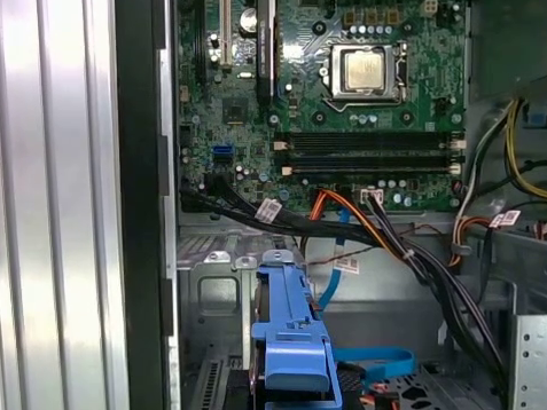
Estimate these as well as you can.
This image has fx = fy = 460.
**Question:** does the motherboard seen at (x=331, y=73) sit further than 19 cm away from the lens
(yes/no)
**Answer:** yes

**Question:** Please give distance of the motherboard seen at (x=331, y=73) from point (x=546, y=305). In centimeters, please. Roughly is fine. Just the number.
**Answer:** 24

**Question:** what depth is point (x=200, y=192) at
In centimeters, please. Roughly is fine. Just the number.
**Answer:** 38

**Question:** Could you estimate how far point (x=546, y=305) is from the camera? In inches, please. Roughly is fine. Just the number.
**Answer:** 11

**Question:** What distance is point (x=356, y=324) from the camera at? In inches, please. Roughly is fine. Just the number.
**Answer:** 17

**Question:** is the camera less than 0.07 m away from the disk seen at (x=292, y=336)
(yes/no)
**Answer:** no

